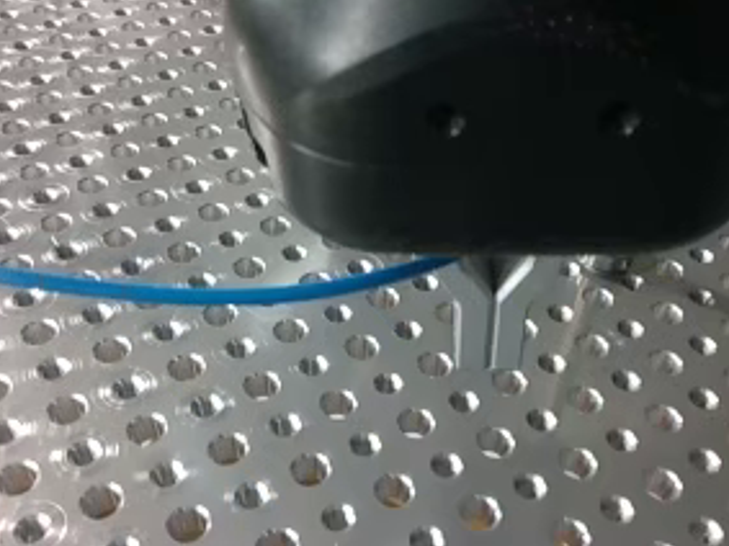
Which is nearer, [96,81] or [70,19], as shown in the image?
[96,81]

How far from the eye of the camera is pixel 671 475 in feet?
0.593

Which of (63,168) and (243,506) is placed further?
(63,168)

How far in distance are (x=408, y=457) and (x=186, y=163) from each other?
137mm

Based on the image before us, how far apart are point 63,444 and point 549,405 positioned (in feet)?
0.382

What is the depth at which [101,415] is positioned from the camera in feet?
0.626

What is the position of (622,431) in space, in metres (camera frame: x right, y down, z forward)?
(0.064, 0.040, 0.190)

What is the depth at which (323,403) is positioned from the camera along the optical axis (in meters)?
0.195

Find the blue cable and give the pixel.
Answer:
(132, 292)

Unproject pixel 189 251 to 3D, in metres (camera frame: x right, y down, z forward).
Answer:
(-0.052, -0.006, 0.238)

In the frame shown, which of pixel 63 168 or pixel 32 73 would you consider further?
pixel 32 73

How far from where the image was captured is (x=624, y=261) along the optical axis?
9.16 inches

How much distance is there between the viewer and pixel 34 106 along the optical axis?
0.943 feet

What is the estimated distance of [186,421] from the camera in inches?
7.47

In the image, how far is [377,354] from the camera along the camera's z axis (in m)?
0.206

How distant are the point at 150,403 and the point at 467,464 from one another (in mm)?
78

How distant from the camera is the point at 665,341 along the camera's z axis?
0.213 meters

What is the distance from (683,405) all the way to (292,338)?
105mm
